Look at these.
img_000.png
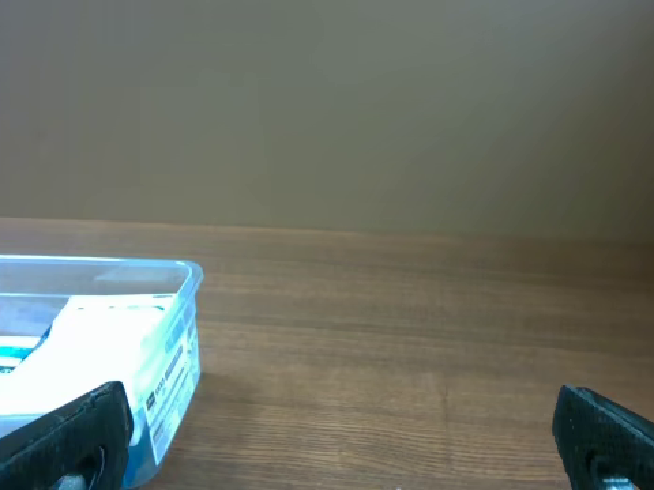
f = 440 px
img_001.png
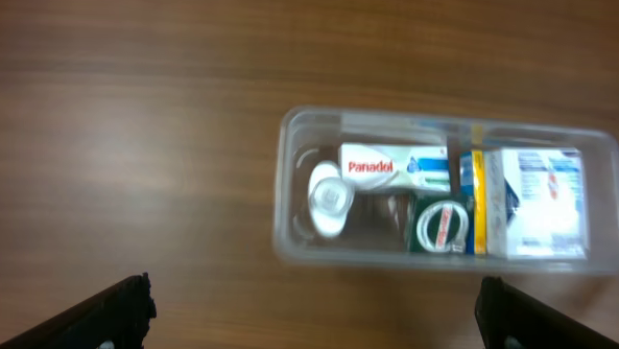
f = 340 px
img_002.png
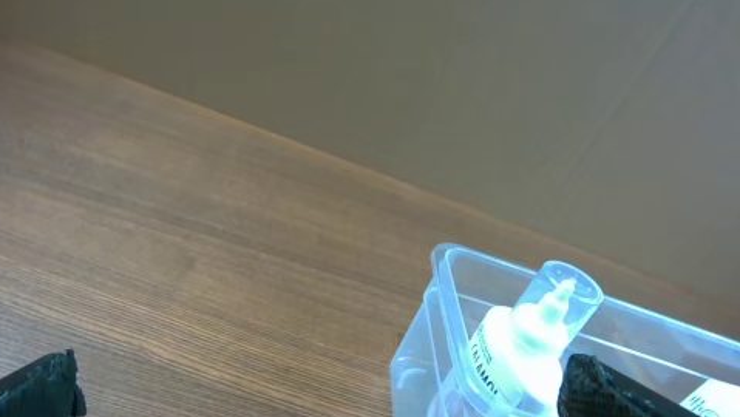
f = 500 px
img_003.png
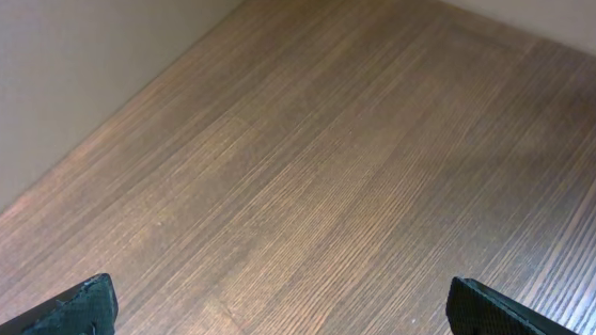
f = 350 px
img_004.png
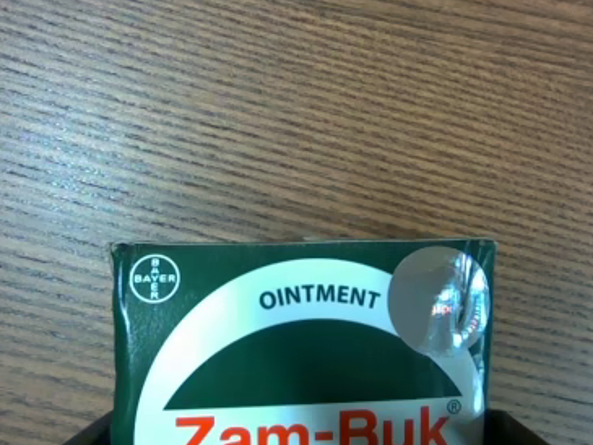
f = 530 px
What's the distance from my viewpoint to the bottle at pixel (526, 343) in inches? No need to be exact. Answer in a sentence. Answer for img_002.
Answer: The estimated depth of the bottle at pixel (526, 343) from the camera is 10 in.
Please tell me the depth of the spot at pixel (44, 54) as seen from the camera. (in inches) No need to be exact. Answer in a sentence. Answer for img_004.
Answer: The camera sees the spot at pixel (44, 54) at a depth of 4 in.
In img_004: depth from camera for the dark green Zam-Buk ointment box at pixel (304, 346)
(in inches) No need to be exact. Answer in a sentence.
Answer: The dark green Zam-Buk ointment box at pixel (304, 346) has a depth from the camera of 3 in.
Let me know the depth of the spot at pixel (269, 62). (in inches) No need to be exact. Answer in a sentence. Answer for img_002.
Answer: The distance from the camera to the spot at pixel (269, 62) is 22 in.
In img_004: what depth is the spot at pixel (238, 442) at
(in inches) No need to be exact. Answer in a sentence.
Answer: The spot at pixel (238, 442) is at a depth of 3 in.
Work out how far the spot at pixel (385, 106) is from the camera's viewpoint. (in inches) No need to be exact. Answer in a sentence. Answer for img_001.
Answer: The camera is separated from the spot at pixel (385, 106) by 16 in.
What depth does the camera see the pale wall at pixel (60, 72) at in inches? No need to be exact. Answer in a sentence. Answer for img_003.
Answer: Along the camera's viewing axis, the pale wall at pixel (60, 72) is 15 in out.
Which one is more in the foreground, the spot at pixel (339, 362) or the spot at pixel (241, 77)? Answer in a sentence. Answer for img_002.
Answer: From the camera's viewpoint, the closer of the spot at pixel (339, 362) and the spot at pixel (241, 77) is the spot at pixel (339, 362).
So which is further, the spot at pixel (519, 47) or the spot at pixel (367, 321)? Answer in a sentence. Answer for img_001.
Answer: From the camera's viewpoint, the farther of the spot at pixel (519, 47) and the spot at pixel (367, 321) is the spot at pixel (519, 47).
